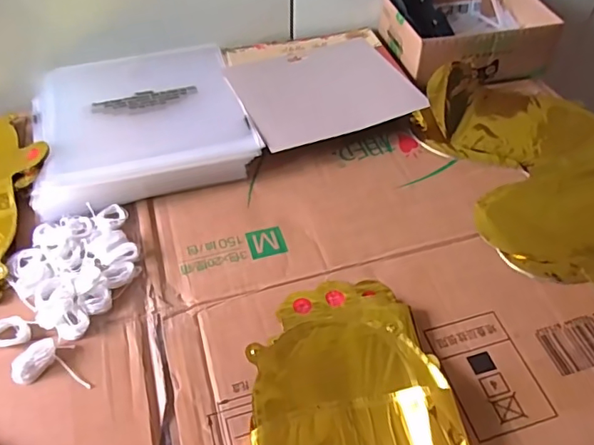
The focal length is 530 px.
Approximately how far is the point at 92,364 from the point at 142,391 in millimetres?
48

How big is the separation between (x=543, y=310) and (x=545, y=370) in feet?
0.18

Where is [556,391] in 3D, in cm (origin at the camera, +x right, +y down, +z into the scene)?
(19.7, 12.8, 40.6)

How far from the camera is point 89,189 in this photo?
19.34 inches

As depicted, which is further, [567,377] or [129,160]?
[129,160]

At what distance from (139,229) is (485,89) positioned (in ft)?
1.49

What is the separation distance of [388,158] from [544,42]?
0.26 m

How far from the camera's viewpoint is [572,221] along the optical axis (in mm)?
510

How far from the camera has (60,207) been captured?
490 millimetres

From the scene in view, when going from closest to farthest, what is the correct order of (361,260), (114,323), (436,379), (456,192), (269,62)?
(436,379) → (114,323) → (361,260) → (456,192) → (269,62)

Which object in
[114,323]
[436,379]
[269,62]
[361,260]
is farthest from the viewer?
[269,62]

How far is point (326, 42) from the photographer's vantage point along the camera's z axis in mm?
685

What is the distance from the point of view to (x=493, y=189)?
535 mm

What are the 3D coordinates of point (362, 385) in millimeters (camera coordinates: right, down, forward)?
(49, 122, 397)

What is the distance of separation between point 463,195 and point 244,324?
0.26 m

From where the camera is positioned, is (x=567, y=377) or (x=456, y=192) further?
(x=456, y=192)

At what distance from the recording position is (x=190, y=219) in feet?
1.68

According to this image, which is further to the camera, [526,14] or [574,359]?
[526,14]

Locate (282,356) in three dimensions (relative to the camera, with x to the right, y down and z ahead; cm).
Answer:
(-1.1, 10.4, 40.8)

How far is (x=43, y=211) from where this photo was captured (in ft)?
1.62

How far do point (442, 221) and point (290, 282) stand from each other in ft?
0.55

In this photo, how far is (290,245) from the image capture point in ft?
1.60

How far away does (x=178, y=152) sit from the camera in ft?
1.76
